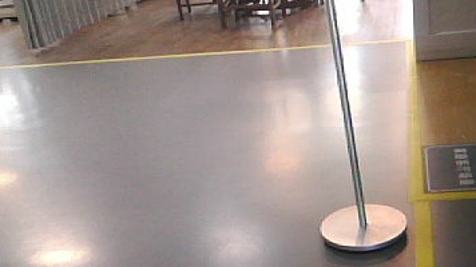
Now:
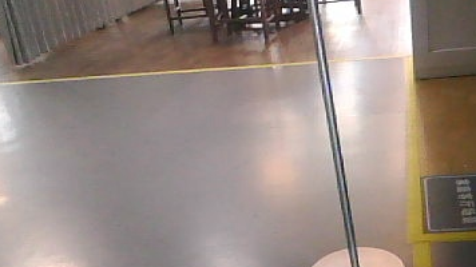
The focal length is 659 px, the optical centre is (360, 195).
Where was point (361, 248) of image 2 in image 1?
[367, 205]
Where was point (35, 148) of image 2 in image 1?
[59, 124]
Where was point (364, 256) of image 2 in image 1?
[370, 212]
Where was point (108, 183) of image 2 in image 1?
[131, 154]
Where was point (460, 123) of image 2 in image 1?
[458, 100]
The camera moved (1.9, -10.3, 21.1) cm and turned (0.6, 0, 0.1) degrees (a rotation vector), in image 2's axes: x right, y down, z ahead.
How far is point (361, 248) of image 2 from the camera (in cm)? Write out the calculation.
In image 1: (367, 205)
Lens distortion: small
Without the rotation = (367, 205) rotated by (-0.6, 0, -0.1) degrees = (367, 212)
Parallax in y = 212 - 248 = -36 px
Pixels from centre = 212 - 195 = 17 px
Depth = (focal length * move down - pixels from centre * move ahead) / parallax = (659 * (-10.3) - 17 * 21.1) / (-36) = (-6787.7 - 358.7) / (-36) = -7146.4 / (-36) = 198.5 cm
